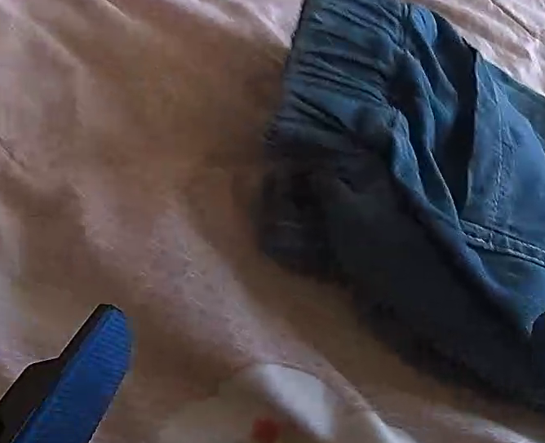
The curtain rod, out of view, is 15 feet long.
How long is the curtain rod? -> The curtain rod is 15 feet long.
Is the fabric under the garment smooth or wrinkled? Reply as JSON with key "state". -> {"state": "wrinkled"}
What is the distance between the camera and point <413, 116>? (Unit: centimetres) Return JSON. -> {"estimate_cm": 15.9}
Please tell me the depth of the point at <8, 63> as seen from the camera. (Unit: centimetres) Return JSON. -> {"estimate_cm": 16.9}
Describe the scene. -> A blue denim garment with a gathered waistband lies on a creased, pinkish-beige cloth. A blue and black gripper tip pokes in at the lower left, and a pale patch with a small red mark shows on the cloth near the bottom.
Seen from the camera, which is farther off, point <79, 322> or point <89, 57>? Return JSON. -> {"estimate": "point <89, 57>"}
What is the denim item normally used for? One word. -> Wearing
